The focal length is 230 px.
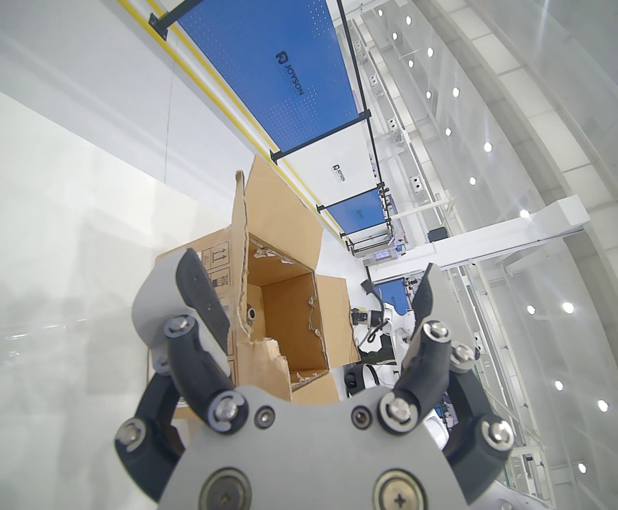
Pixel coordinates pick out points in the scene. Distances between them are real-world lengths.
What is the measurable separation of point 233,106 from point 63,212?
90.99 inches

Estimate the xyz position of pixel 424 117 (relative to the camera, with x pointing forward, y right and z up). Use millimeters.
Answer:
(7890, 3828, 4813)

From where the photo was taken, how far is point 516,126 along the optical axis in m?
5.861

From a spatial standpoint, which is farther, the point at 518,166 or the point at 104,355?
the point at 518,166

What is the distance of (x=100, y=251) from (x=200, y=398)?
1.125 feet

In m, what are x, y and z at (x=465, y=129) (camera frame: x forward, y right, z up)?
(7.170, 4.817, 4.046)

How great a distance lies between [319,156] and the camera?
8.792 feet

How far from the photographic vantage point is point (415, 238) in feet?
24.308

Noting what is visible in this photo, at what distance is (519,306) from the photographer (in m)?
6.764

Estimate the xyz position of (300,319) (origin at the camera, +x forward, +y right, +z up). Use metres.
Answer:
(0.558, -0.034, -0.156)

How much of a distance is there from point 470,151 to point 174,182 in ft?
28.354

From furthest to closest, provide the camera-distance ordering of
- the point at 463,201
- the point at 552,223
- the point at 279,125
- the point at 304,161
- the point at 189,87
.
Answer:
the point at 463,201 → the point at 552,223 → the point at 304,161 → the point at 279,125 → the point at 189,87

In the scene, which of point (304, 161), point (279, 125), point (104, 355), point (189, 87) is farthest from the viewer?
point (304, 161)

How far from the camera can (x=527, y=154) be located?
579.5 cm

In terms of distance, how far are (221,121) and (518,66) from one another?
8.400 meters

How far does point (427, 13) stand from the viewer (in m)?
7.211

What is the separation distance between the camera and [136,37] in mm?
1221

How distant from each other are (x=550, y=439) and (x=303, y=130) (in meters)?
9.884

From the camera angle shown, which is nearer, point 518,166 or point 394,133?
point 518,166

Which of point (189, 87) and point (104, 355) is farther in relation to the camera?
point (189, 87)

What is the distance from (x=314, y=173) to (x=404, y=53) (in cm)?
858.3

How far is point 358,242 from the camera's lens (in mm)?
5306

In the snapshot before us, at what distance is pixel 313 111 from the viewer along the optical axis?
6.998 feet
